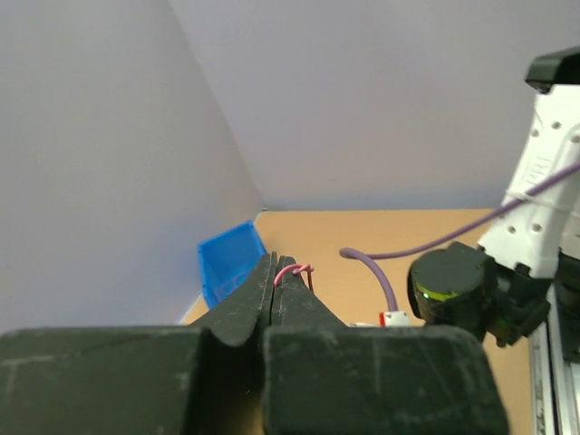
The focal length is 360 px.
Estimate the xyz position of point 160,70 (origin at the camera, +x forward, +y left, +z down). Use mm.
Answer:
(810, 303, -351)

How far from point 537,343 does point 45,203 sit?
84.0 cm

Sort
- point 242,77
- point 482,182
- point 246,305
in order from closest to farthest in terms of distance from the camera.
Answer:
1. point 246,305
2. point 482,182
3. point 242,77

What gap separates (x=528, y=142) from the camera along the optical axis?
344 millimetres

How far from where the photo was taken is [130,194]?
748mm

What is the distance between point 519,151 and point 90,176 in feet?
2.85

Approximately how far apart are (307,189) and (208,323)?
97.4 cm

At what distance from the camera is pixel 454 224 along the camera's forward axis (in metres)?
0.81

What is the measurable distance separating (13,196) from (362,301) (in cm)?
64.7

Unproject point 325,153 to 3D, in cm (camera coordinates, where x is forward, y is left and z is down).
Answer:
(93.7, -8.7, -18.2)

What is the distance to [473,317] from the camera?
0.31m

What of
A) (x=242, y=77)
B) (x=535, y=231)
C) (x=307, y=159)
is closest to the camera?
(x=535, y=231)

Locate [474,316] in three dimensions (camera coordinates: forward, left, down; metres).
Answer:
(0.308, -0.159, 0.082)

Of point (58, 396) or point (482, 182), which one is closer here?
point (58, 396)

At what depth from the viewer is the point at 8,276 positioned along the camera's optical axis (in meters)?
0.56

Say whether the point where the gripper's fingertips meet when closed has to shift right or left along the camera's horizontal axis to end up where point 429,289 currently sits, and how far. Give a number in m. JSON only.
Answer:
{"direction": "right", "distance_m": 0.122}

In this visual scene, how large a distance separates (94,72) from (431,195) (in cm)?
79.2

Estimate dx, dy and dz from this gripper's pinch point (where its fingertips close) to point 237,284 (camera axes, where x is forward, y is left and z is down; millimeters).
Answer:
(738, 131, 137)

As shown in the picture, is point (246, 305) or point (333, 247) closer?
point (246, 305)

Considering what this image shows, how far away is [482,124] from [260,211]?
674 mm

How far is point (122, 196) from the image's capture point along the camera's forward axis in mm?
734

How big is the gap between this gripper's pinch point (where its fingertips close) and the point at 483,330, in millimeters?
287

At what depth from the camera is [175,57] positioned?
2.765 ft

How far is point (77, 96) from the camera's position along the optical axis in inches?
25.55

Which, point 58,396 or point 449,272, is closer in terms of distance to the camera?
point 58,396

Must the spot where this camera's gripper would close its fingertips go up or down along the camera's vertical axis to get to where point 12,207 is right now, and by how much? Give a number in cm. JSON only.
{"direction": "up", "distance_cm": 4.1}

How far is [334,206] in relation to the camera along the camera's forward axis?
41.03 inches
